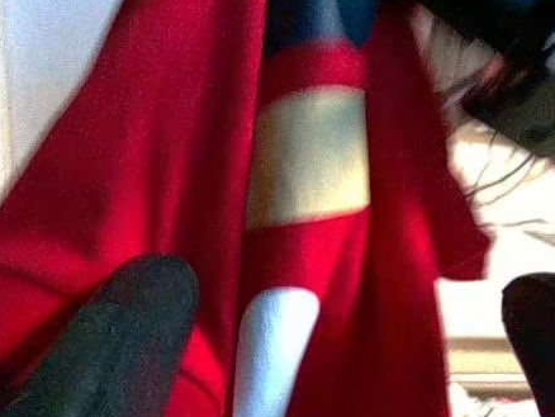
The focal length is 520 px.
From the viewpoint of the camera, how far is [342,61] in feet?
0.355

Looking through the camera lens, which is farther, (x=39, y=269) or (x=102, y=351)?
(x=39, y=269)

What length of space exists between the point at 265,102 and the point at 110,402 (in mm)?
67

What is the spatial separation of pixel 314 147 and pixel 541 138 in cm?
5.8

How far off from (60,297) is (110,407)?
3.7 centimetres

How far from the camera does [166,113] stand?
0.351 ft

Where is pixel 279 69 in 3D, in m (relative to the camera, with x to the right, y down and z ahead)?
(0.000, -0.028, 0.107)

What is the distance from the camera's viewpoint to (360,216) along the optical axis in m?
0.108

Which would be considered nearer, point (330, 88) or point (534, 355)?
point (534, 355)

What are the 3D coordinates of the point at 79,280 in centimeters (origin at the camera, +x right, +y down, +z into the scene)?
(-3.6, 1.3, 9.5)

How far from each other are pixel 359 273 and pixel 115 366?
0.194ft

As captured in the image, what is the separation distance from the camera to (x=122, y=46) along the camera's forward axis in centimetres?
10.8

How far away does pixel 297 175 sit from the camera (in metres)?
0.105

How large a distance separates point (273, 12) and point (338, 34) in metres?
0.014

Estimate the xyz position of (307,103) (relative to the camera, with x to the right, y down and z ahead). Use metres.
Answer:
(0.006, -0.021, 0.106)

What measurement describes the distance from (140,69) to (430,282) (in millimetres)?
74

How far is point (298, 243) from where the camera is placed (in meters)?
0.103

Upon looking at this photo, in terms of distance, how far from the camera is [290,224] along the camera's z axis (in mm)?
104

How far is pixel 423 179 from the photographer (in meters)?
0.116

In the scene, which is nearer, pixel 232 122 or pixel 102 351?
pixel 102 351

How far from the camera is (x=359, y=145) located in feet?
0.356
